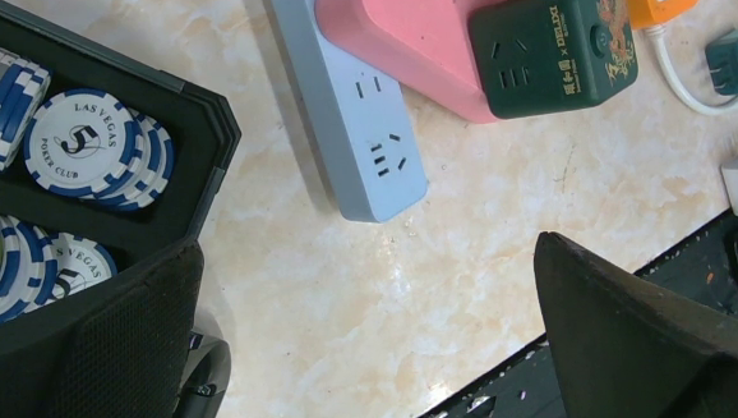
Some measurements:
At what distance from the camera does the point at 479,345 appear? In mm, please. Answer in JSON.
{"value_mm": 351}

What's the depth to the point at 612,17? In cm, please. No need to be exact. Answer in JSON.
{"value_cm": 25}

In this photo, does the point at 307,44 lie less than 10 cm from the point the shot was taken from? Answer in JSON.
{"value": false}

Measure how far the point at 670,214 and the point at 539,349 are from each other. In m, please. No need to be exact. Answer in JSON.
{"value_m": 0.15}

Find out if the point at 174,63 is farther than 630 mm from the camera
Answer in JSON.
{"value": false}

